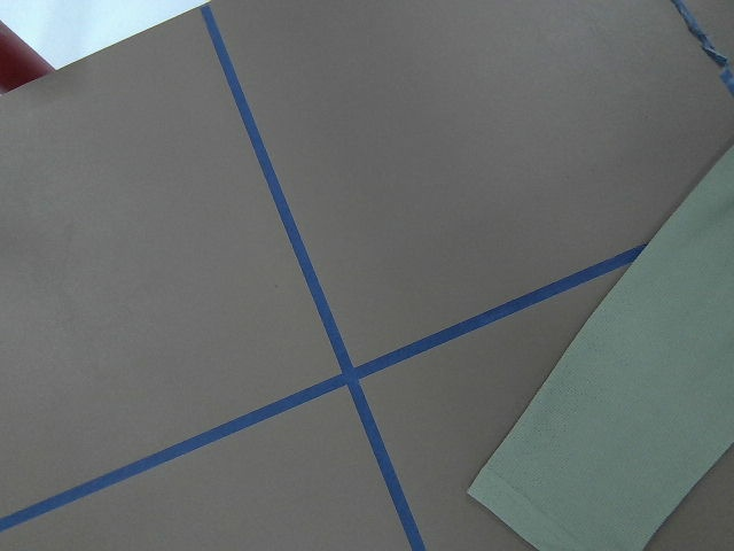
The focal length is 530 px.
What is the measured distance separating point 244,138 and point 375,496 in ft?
1.098

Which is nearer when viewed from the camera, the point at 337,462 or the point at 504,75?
the point at 337,462

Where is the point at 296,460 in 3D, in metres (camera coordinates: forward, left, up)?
(0.429, 0.057, -0.146)

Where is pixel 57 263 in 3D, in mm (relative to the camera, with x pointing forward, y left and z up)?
(491, 285, 14)

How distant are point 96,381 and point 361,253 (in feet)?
0.836

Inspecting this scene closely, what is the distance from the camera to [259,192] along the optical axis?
48.5 cm

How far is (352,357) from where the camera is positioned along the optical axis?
0.443 meters

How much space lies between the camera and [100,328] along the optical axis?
1.548 ft

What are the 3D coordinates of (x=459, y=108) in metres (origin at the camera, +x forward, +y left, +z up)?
(0.482, -0.083, 0.154)

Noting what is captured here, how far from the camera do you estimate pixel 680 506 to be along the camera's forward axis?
393 millimetres

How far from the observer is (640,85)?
469mm

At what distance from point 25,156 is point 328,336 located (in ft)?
1.158

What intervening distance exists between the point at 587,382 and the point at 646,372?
0.045m

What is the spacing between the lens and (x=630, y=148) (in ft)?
1.498

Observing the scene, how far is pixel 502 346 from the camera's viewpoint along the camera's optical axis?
0.432 metres

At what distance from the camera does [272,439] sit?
0.435 metres

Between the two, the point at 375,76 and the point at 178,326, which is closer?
the point at 178,326

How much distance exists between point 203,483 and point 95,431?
106 mm

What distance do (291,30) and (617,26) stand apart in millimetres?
303

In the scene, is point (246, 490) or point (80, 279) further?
point (80, 279)

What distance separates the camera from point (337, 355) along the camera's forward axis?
44.4 cm
